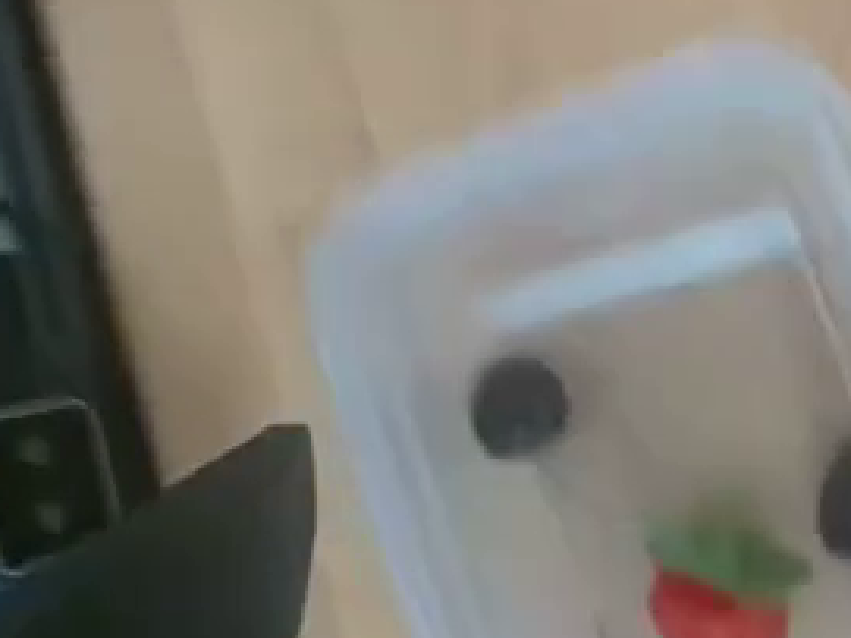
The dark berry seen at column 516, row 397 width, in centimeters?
2.4cm

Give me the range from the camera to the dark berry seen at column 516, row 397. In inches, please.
10.0in

